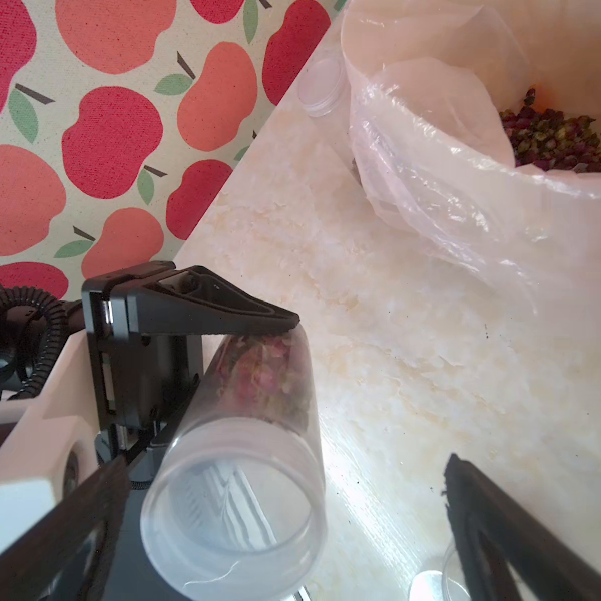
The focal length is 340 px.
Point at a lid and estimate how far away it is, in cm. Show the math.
Position in the image: (323, 82)
Endpoints: (310, 63), (337, 104)
Size in the image = sqrt((337 - 310)^2 + (104 - 63)^2) = 49 px
Real size ≈ 5.3 cm
Depth = focal length * real size / size in the image = 340 * 5.3 / 49 = 36.8 cm
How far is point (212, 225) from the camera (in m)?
0.663
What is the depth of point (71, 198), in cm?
58.8
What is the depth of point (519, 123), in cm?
35.6
